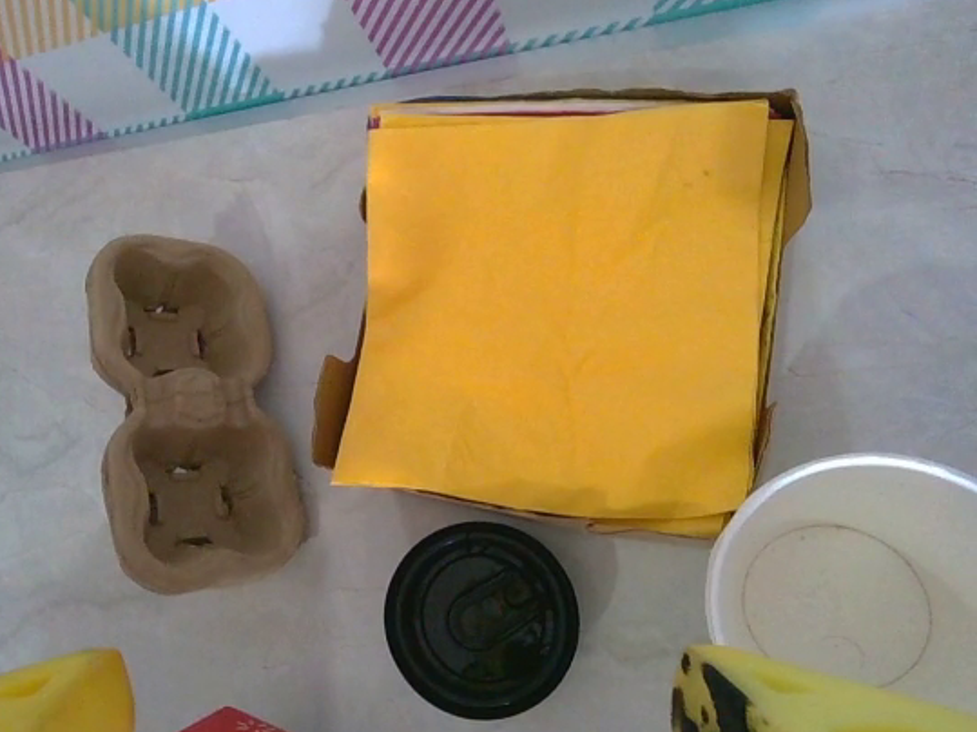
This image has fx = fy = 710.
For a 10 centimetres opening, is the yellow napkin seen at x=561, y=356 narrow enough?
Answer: No.
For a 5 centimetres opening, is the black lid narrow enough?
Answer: No.
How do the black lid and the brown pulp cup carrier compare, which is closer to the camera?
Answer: The black lid is closer.
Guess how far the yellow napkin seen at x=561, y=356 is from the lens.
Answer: Approximately 35.2 centimetres.
